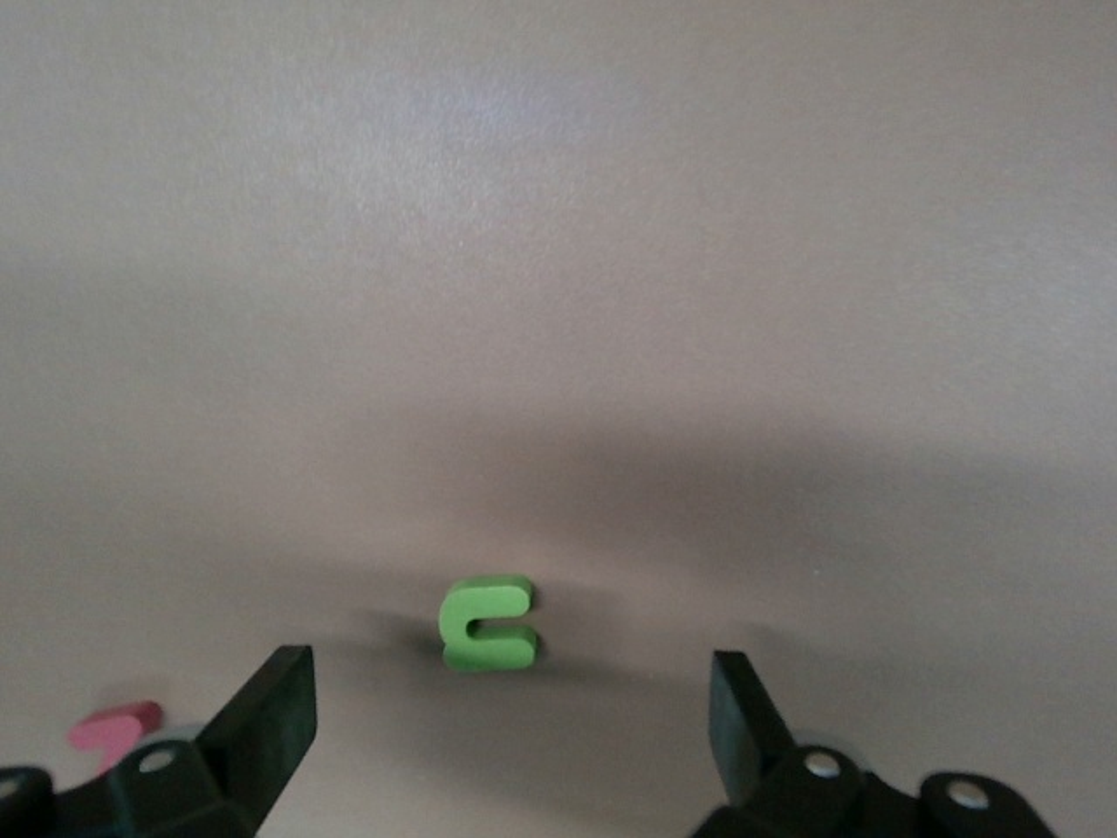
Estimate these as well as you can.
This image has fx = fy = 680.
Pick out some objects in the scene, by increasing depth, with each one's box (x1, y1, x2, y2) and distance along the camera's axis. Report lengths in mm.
green foam letter: [438, 574, 538, 672], 176 mm
pink foam letter: [68, 702, 164, 773], 183 mm

